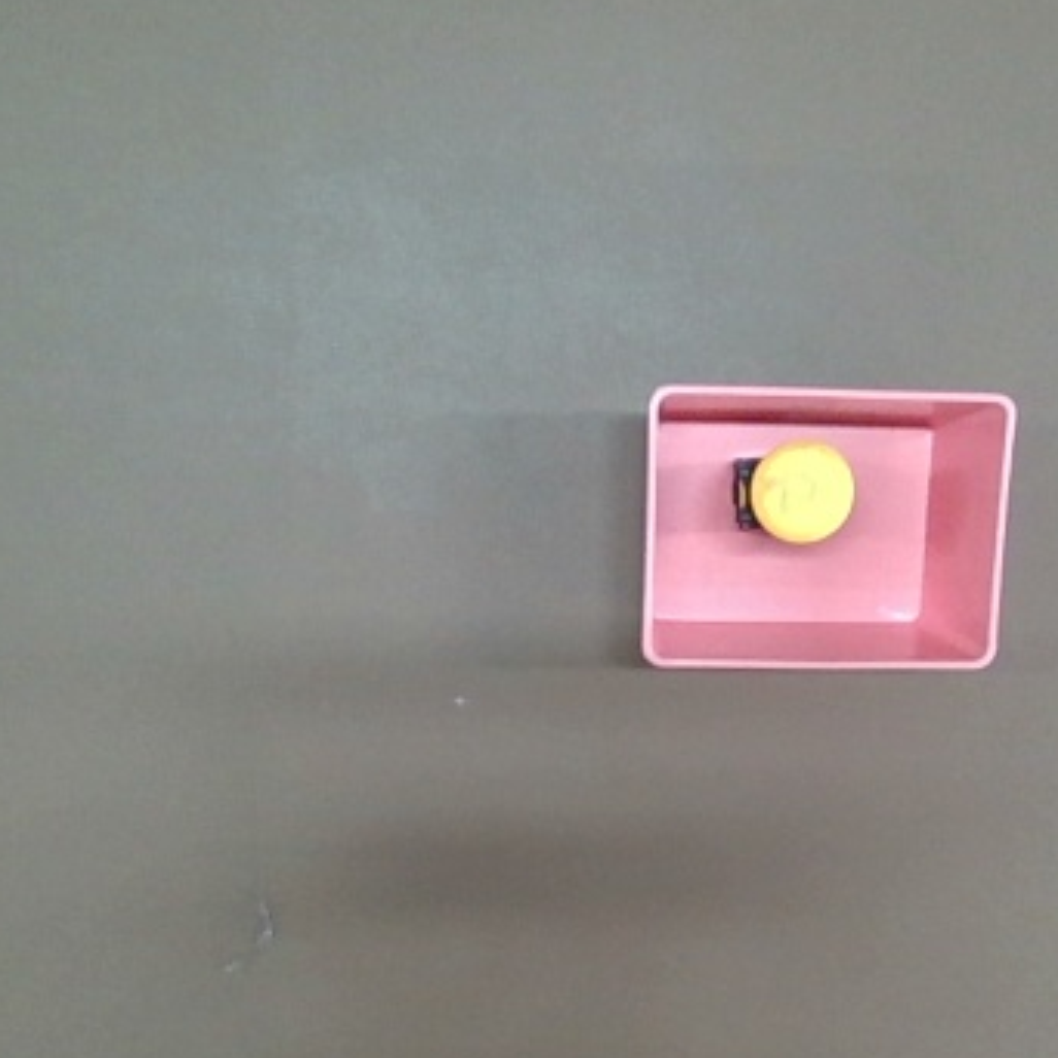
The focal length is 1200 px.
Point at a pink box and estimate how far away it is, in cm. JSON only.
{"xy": [963, 536], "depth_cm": 50.6}
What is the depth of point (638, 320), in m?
0.519
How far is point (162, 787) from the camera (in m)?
0.545
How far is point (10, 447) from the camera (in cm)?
51.1
